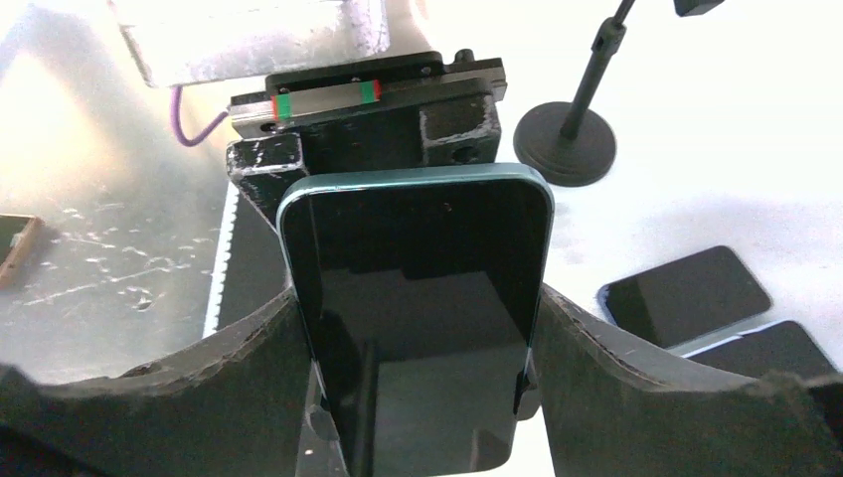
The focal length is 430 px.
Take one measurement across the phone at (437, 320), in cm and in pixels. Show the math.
True size: about 6.9 cm
Edge pixels: (306, 329), (535, 314)
Size in pixels = sqrt((535 - 306)^2 + (329 - 314)^2) = 229 px
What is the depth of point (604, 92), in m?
0.52
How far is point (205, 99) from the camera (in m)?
0.51
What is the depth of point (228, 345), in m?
0.09
